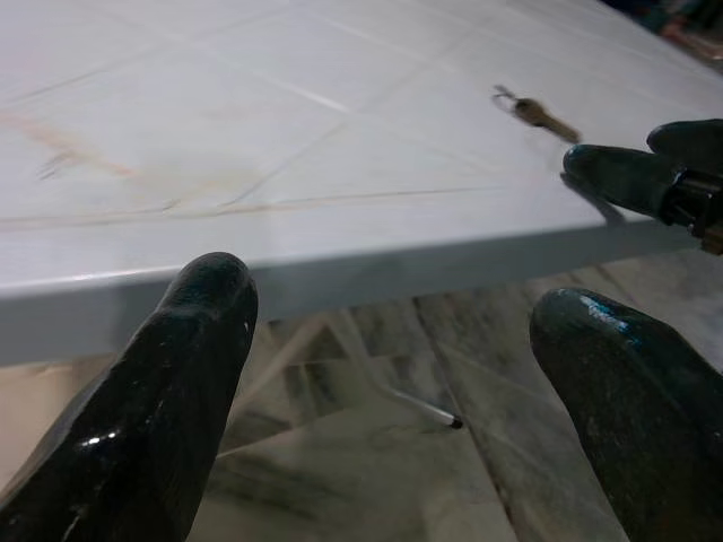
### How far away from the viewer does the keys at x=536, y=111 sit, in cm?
About 28.6 cm.

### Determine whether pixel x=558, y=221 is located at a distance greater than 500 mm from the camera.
No.

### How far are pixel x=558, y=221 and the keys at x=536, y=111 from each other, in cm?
About 10.0 cm.

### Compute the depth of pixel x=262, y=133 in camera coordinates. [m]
About 0.218 m.

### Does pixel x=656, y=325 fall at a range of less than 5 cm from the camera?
No.

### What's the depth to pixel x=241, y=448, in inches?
About 32.5 in.

